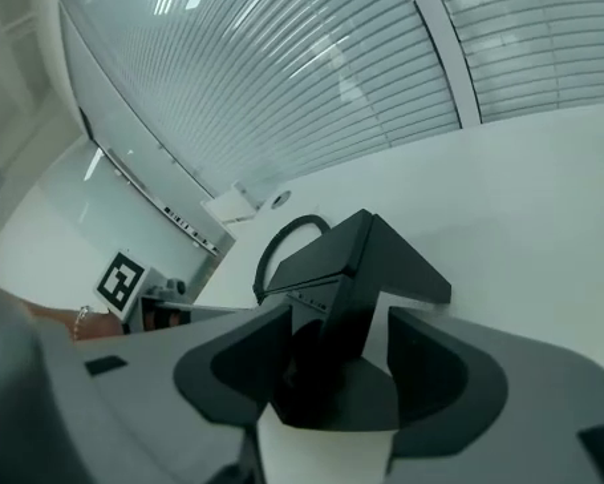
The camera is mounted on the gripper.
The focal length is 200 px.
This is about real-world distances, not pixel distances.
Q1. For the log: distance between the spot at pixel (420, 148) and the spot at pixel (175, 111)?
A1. 82.0cm.

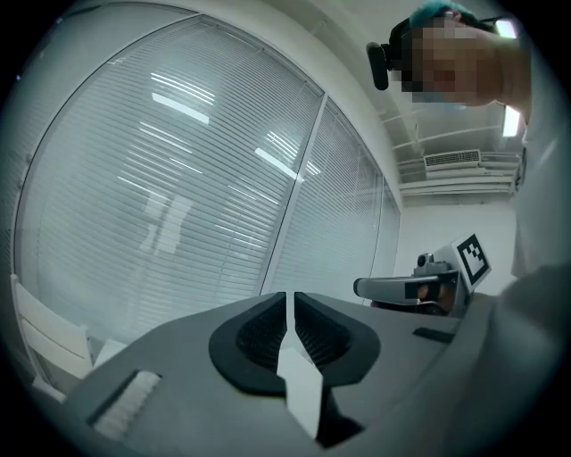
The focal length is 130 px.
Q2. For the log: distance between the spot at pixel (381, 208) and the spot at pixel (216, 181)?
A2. 152.2cm.

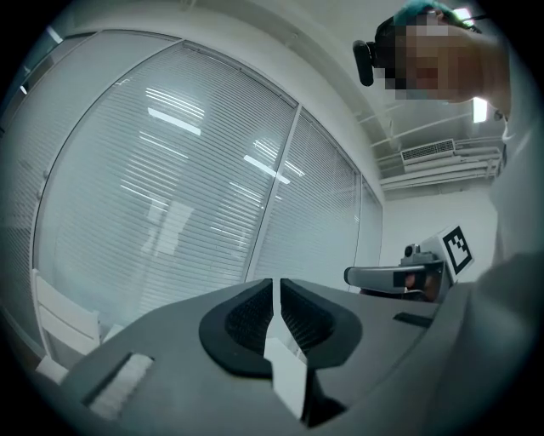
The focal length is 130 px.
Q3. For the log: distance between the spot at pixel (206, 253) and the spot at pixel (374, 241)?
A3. 201.8cm.

